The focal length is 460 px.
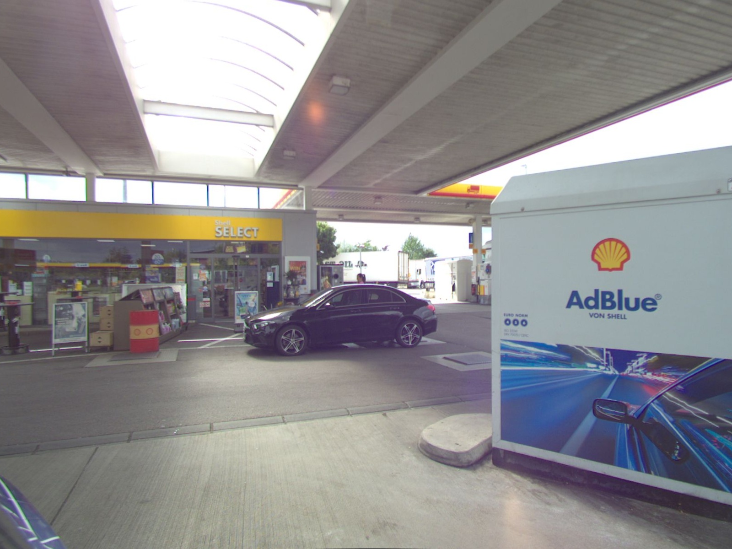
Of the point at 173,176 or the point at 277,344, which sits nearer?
the point at 277,344

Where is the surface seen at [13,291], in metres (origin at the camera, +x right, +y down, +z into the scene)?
(-10.96, 0.51, 14.44)

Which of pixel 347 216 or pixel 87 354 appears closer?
pixel 87 354

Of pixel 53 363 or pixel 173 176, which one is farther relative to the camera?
pixel 173 176

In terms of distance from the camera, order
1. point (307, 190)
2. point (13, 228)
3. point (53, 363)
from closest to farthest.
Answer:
point (53, 363) < point (13, 228) < point (307, 190)

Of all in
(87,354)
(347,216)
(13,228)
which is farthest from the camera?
(347,216)

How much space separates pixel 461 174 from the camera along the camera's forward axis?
53.1 ft

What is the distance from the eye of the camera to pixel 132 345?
9.89 meters

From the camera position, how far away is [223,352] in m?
10.2

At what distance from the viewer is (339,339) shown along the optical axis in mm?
9964

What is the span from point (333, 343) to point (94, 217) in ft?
33.1

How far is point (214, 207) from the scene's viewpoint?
52.9 ft

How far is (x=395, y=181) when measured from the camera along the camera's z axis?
17040 mm

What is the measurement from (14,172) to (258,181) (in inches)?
294

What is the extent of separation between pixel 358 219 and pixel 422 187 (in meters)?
10.0

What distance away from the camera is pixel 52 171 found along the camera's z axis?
14.8 metres

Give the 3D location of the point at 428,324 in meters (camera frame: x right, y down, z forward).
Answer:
(1.47, 1.13, 10.59)

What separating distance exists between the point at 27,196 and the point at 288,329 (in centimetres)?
1104

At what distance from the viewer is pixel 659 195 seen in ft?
9.67

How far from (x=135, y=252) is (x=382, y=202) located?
1252 cm

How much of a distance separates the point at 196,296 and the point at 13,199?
609 centimetres

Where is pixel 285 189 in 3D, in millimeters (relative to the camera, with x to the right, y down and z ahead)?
(-3065, -3140, 17471)

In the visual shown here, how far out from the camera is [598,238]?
3054 mm
